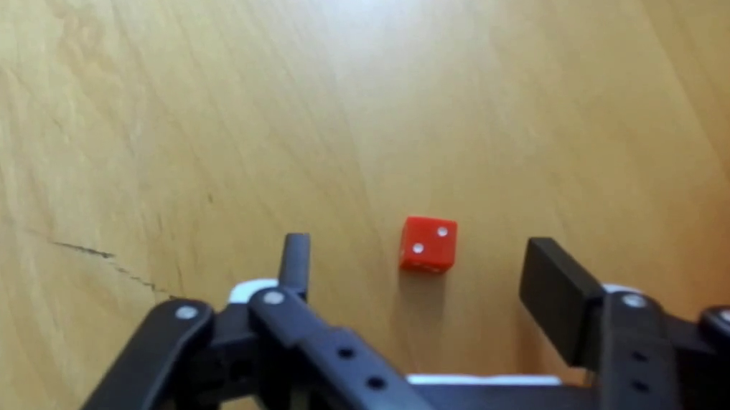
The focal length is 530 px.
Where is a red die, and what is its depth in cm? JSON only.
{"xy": [428, 234], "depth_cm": 16.4}
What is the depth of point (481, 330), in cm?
17.0
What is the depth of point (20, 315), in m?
0.174
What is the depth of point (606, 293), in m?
0.126
